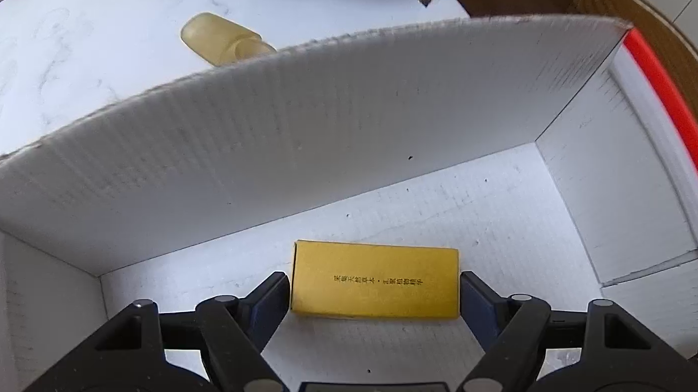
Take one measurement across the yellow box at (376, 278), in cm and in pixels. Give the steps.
True span ≈ 2.9 cm
Edge pixels: (374, 317), (378, 245)
Span in the image = √((378 − 374)² + (317 − 245)²) = 72 px
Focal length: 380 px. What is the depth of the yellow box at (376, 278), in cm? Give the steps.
Distance = focal length × true span / span in the image = 380 × 2.9 / 72 = 15.3 cm
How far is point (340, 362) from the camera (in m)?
0.165
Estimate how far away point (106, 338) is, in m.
0.068
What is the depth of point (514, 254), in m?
0.196
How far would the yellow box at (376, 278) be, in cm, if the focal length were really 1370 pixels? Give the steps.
Distance = focal length × true span / span in the image = 1370 × 2.9 / 72 = 55.2 cm
